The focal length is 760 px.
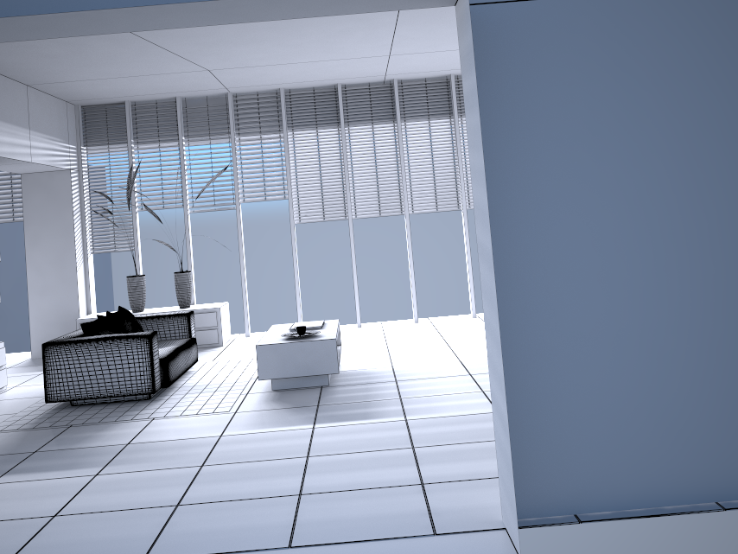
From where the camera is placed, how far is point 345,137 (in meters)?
9.38

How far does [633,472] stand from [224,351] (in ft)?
19.3

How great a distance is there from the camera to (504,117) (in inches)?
129

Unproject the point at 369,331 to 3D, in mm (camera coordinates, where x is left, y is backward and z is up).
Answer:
(-4, -9181, -633)

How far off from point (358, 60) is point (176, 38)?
7.32 feet

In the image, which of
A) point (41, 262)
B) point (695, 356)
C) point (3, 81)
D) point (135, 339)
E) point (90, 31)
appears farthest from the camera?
point (41, 262)

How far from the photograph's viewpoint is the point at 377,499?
3767 mm

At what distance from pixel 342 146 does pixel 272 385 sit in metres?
3.96

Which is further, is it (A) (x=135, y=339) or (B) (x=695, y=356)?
(A) (x=135, y=339)

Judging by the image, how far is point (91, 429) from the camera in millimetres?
5576

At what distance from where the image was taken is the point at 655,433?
11.1ft

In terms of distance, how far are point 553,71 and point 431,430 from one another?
2.44 metres

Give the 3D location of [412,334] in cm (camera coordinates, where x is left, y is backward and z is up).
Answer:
(-48, -864, -63)

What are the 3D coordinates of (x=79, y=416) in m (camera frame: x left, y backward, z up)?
(2.22, -6.00, -1.06)

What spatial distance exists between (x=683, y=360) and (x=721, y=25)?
1471 millimetres

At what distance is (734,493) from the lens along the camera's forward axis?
3.41 meters

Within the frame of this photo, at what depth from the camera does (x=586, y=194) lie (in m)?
3.30

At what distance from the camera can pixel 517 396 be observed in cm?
336

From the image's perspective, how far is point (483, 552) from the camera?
312 cm

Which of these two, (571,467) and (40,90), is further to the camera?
(40,90)

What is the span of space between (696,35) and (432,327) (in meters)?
6.11

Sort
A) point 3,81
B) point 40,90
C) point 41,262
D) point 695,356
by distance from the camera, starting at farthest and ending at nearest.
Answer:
point 41,262, point 40,90, point 3,81, point 695,356

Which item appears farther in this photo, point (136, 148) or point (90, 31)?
point (136, 148)
